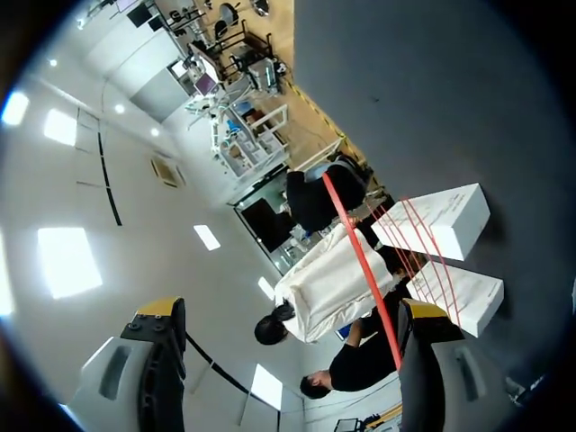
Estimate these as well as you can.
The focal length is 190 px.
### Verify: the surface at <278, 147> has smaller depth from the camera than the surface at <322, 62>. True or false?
False.

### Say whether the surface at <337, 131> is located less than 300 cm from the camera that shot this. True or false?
True.

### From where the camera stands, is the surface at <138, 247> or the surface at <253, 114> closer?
The surface at <138, 247>.

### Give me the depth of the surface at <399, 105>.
Roughly 24 cm.

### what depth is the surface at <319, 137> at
Roughly 250 cm.

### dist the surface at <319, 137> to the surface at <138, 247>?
Roughly 276 cm.

